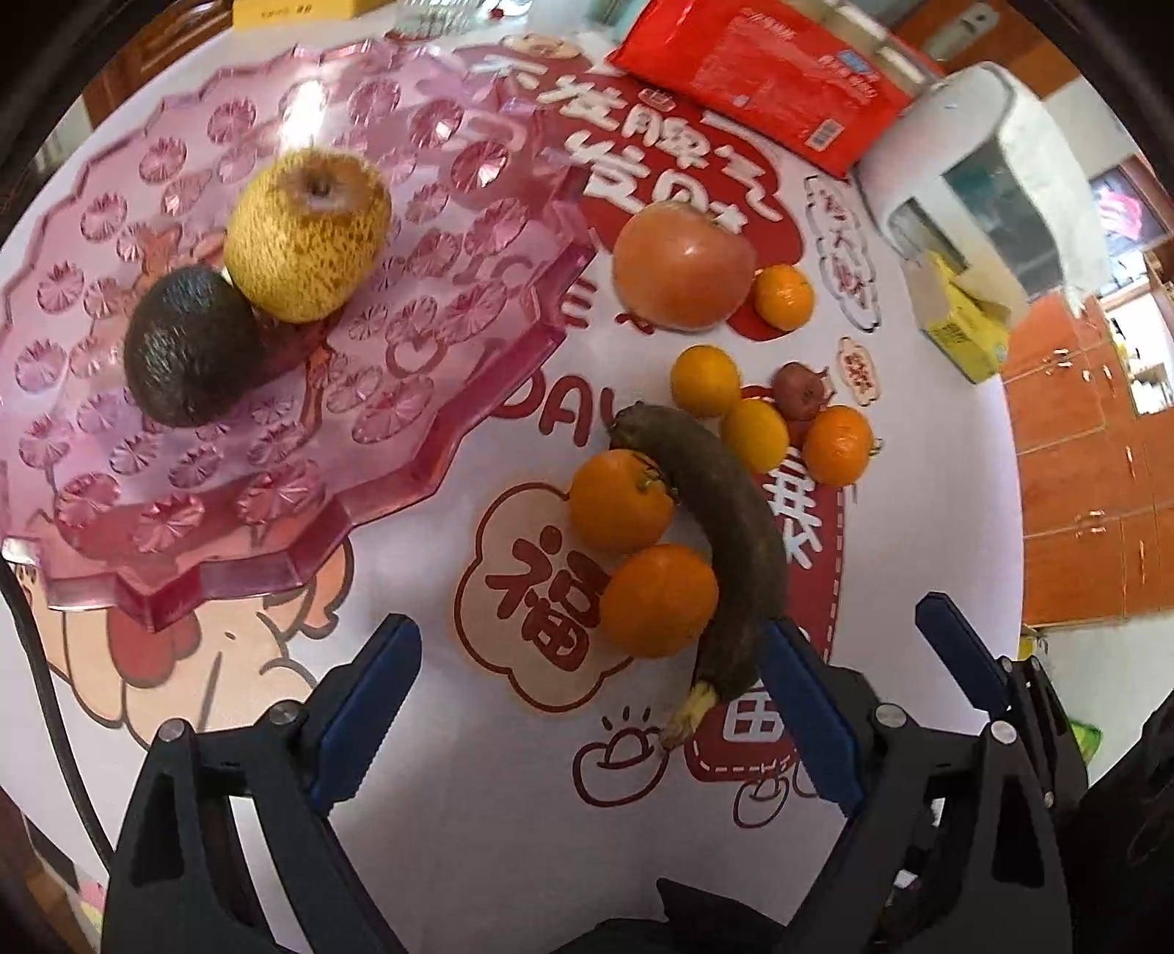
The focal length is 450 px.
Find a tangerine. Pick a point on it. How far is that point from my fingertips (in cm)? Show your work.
Where the fingertips would meet: at (583, 615), depth ~ 13.1 cm
Tangerine: at (658, 601), depth ~ 15.2 cm
Forward = object depth - fingertip depth = 15.2 - 13.1 = 2.1 cm
Right of the fingertips ~ 2.6 cm
Down from the fingertips ~ 0.1 cm
Distance = sqrt(forward**2 + right**2 + down**2) = sqrt(2.1**2 + 2.6**2 + 0.1**2) = 3.3 cm
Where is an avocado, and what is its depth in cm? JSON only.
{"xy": [213, 369], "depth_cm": 10.7}
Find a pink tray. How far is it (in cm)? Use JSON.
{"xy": [467, 230], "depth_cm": 15.5}
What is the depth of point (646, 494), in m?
0.16
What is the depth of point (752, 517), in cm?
17.8
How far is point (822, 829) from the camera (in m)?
0.20
